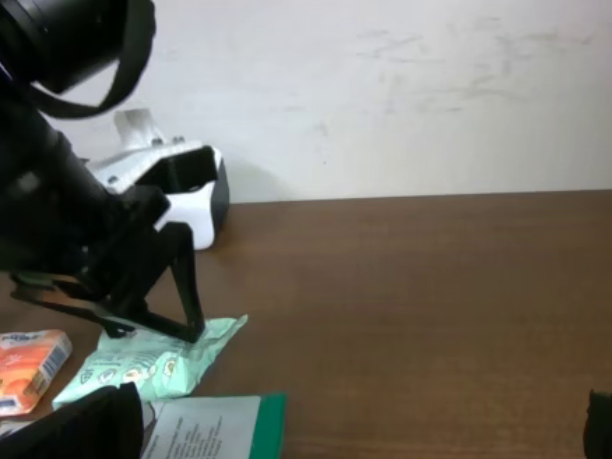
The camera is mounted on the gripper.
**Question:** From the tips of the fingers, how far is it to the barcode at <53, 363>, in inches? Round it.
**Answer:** ~14 inches

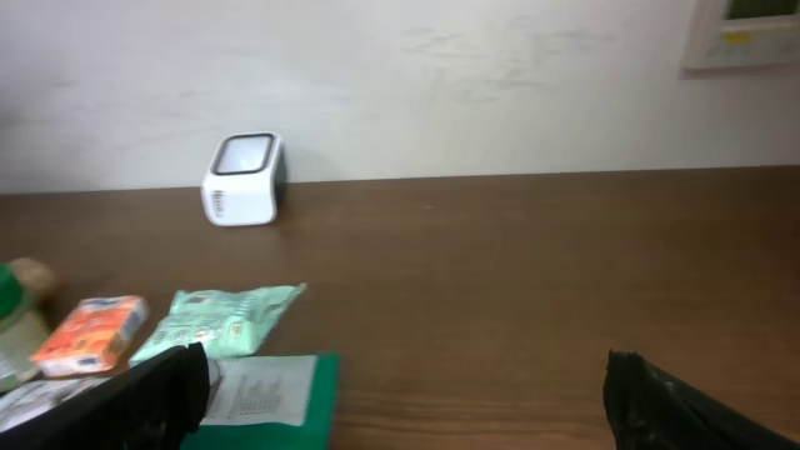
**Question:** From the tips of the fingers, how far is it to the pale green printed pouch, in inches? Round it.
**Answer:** ~11 inches

